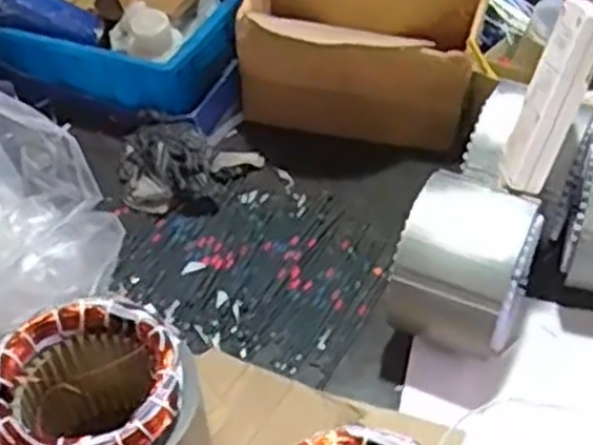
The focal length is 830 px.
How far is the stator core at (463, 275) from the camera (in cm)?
81.0
